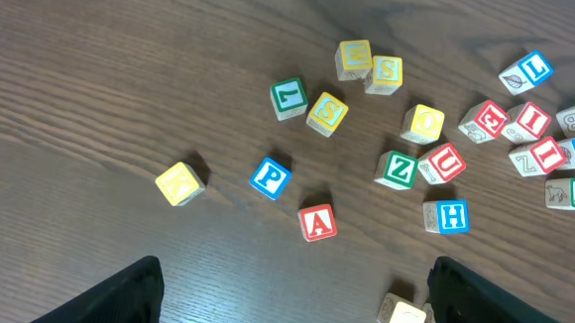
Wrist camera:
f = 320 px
Measuring in pixels up from the bottom edge of the photo, is the yellow-topped cube located at 354,58 at a lesser height than the yellow cube located at 327,113? no
If a waterline drawn on the image rose steadily from its bottom edge, which of the yellow cube located at 327,113 or the yellow-topped cube located at 354,58 would it reach last? the yellow-topped cube
